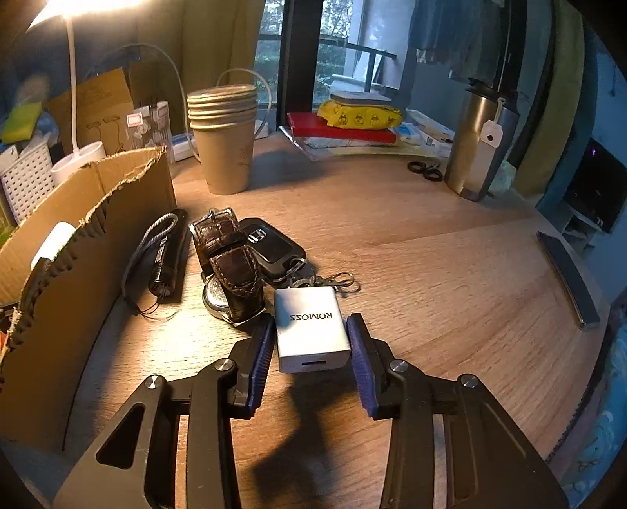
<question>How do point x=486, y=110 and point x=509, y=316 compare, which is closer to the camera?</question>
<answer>point x=509, y=316</answer>
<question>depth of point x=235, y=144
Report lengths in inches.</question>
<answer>8.2</answer>
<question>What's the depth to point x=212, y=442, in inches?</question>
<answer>1.7</answer>
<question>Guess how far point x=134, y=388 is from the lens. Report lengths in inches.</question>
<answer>3.9</answer>
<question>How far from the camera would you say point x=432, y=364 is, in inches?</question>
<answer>5.0</answer>
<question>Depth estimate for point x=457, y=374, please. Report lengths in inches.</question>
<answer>4.8</answer>
